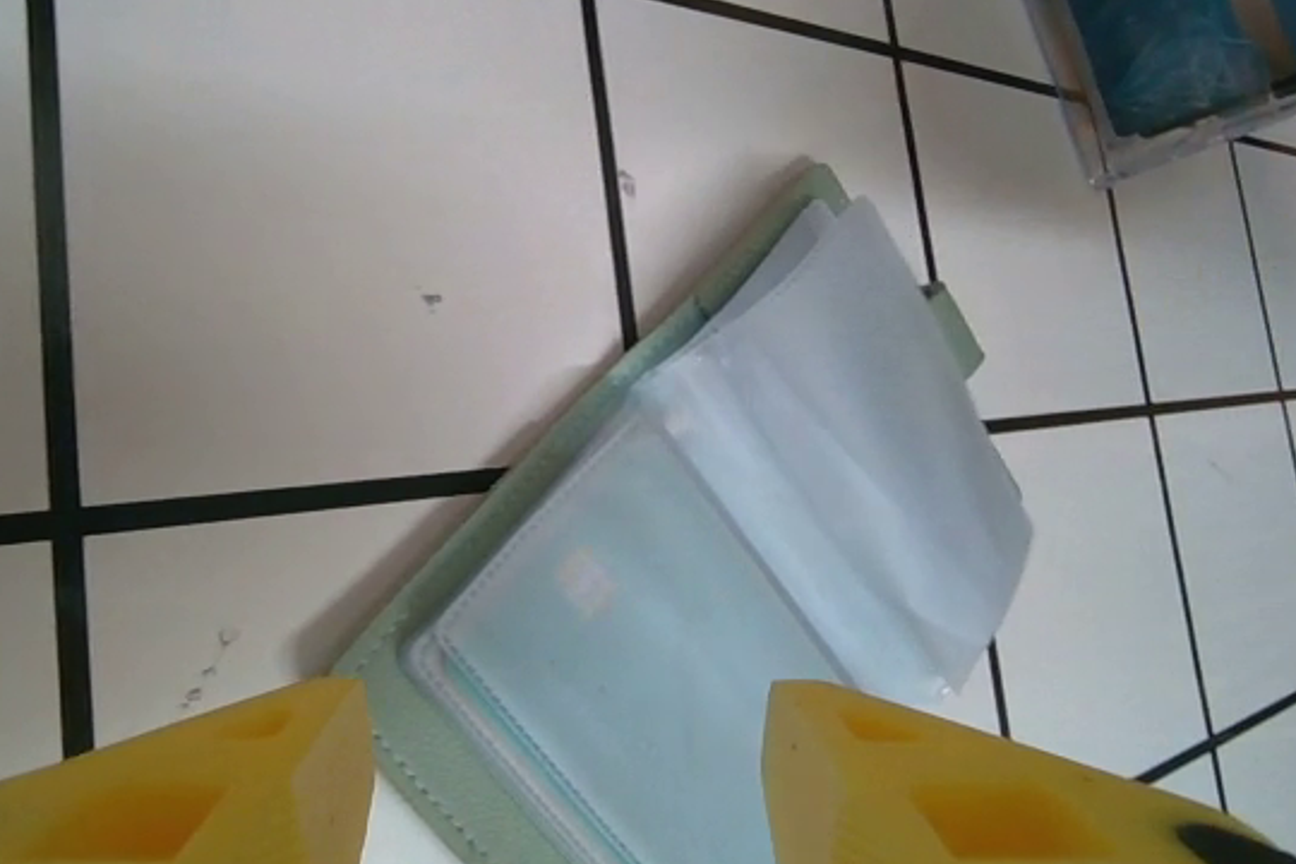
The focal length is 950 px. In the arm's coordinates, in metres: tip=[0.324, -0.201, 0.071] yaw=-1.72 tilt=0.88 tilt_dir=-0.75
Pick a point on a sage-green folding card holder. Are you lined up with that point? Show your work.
Sage-green folding card holder: pixel (428, 757)
Going straight down, the gripper lands at: (350, 681)
Offset right in the picture ~ 0.014 m
Offset up in the picture ~ -0.012 m
Picture right, in the arm's axes = (cos(yaw), sin(yaw)) = (cos(-1.72), sin(-1.72)) = (-0.149, -0.989)
Picture up, in the arm's axes = (-sin(yaw), cos(yaw)) = (0.989, -0.149)
Move = offset right * picture right + offset up * picture up = 0.014 * (-0.149, -0.989) + (-0.012) * (0.989, -0.149) = (-0.014, -0.012) m
Goal = tip + move = (0.324, -0.201) + (-0.014, -0.012) = (0.310, -0.213) m
Distance to move = sqrt((-0.014)**2 + (-0.012)**2) = 0.018 m
Lined up (within 0.02 m)? 0.018 < 0.02, so yes
